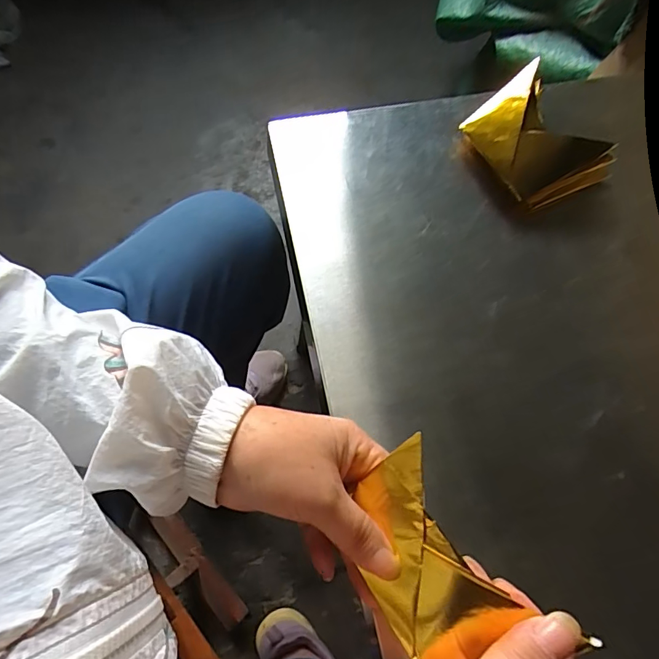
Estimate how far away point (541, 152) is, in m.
0.34
